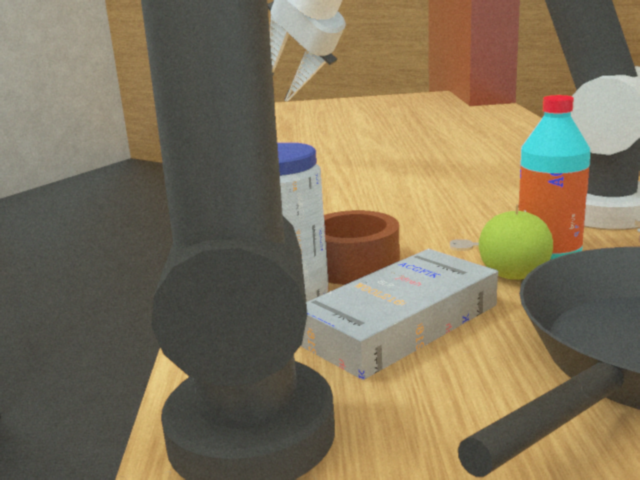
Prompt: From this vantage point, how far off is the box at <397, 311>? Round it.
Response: 0.59 m

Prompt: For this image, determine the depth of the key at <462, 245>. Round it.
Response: 0.81 m

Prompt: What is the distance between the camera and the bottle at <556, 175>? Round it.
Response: 0.71 m

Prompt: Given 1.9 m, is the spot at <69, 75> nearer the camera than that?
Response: no

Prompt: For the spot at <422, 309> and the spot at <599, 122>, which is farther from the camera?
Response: the spot at <599, 122>

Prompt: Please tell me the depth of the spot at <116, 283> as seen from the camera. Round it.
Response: 2.69 m

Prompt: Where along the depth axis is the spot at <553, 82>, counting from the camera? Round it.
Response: 2.83 m

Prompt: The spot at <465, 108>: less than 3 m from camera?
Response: yes

